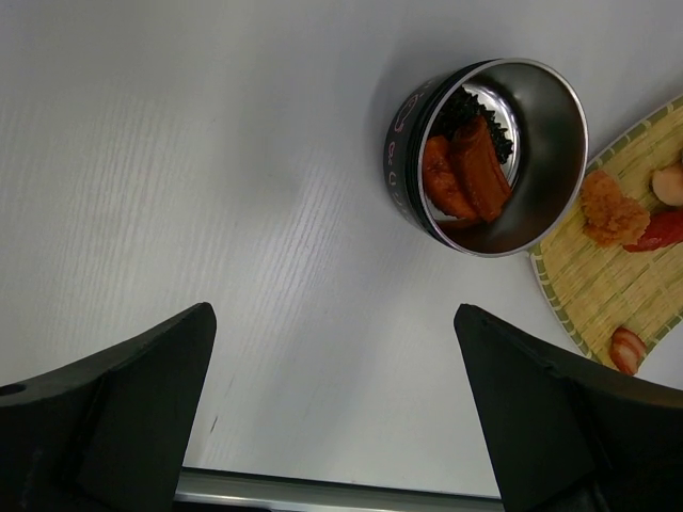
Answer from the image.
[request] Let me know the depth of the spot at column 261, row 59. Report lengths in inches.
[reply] 10.0 inches.
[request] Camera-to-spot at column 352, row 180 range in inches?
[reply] 11.5 inches.
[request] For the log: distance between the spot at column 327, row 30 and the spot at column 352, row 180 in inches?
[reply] 3.8 inches.
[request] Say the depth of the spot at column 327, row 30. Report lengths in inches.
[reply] 10.2 inches.
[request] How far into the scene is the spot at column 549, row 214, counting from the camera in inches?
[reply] 10.9 inches.
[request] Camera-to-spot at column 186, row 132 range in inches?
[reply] 10.0 inches.
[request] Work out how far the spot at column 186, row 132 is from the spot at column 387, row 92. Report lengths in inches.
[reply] 5.3 inches.
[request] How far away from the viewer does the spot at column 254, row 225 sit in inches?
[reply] 11.1 inches.
